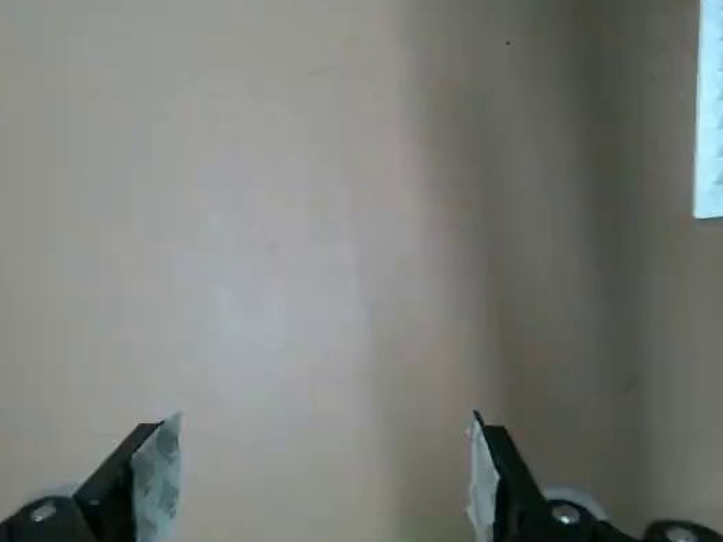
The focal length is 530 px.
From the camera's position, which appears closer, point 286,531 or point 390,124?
point 390,124

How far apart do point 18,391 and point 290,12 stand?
0.521 metres

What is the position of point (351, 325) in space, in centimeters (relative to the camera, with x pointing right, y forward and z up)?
(-1.1, 58.9, -6.0)

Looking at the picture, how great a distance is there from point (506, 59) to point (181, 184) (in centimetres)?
35.6

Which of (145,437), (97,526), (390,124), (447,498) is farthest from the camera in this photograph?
(447,498)

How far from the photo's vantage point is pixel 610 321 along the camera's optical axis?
0.588m

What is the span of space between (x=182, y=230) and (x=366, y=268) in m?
0.202

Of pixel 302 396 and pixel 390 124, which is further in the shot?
pixel 302 396

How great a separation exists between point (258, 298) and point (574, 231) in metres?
0.347

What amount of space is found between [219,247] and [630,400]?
19.46 inches

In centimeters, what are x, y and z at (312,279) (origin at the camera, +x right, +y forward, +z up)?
(-5.4, 57.7, -0.9)

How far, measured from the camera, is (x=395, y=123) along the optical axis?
538 millimetres

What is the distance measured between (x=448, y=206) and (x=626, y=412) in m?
0.320

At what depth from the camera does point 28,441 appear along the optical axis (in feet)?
2.040

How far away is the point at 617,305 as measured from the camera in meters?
0.584

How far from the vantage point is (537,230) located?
56.5 centimetres

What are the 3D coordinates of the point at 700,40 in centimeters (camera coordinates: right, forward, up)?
(33.4, 51.9, 22.8)

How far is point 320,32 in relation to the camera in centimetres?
51.8

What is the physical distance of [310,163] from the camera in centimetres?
54.7

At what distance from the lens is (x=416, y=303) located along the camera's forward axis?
0.583m

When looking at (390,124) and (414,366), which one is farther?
(414,366)

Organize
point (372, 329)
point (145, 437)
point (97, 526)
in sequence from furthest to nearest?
point (372, 329), point (145, 437), point (97, 526)

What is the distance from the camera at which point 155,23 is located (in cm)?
51.5
